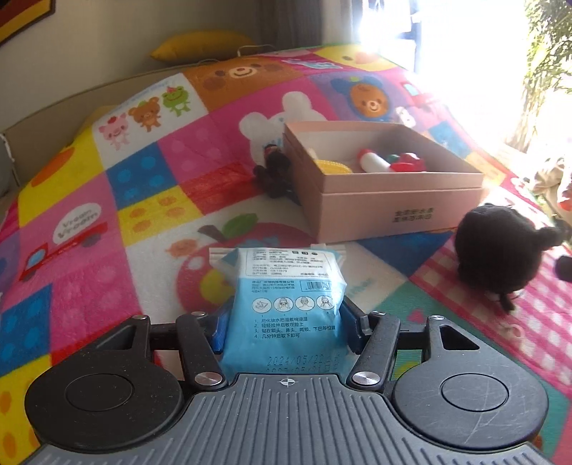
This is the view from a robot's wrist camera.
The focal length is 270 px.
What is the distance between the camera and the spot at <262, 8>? About 892 millimeters.
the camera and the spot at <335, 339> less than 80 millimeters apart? No.
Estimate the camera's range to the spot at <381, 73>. About 502 millimeters.
